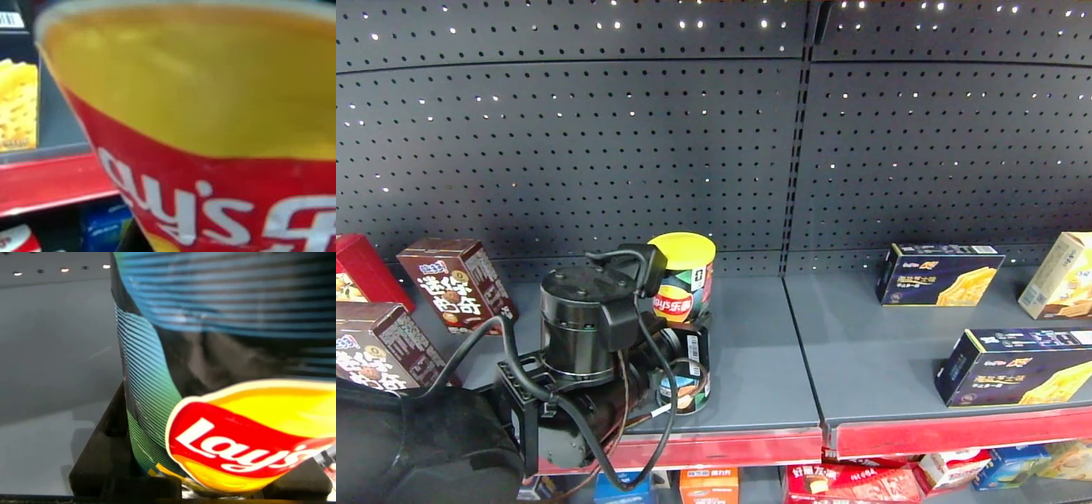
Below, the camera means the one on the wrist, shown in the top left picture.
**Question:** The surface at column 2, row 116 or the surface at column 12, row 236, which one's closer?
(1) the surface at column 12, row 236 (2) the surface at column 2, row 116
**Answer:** (2) the surface at column 2, row 116

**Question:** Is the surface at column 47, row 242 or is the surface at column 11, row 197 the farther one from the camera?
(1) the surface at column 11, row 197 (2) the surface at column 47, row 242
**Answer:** (2) the surface at column 47, row 242

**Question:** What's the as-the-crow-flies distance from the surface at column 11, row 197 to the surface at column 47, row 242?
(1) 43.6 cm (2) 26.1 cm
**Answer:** (1) 43.6 cm

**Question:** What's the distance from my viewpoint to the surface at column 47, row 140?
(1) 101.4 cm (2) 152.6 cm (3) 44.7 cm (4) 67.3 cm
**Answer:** (3) 44.7 cm

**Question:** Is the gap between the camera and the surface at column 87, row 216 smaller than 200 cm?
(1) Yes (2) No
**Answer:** (1) Yes

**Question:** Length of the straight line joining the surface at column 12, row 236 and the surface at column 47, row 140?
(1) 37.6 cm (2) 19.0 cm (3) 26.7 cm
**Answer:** (1) 37.6 cm

